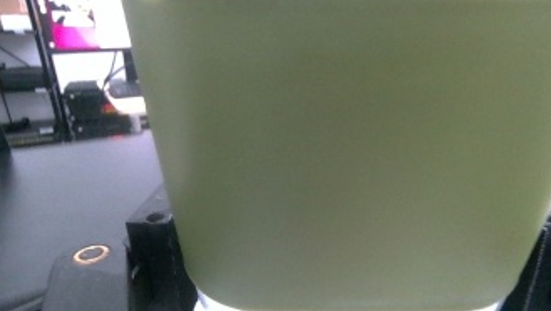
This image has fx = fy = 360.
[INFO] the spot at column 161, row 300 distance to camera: 3.1 in
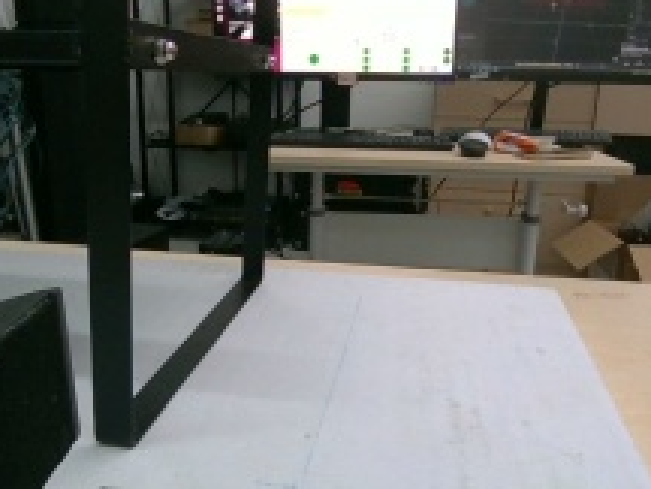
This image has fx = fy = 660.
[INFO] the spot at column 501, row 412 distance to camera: 10.8 in
